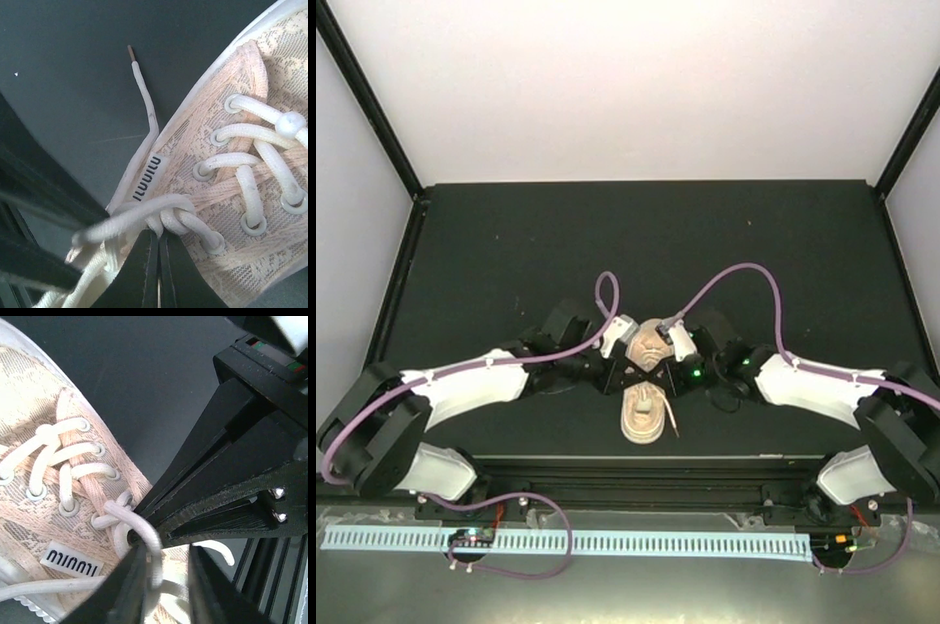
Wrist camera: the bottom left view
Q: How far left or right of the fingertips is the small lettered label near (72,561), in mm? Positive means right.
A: -40
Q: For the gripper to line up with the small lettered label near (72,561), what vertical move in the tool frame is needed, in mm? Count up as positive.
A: -9
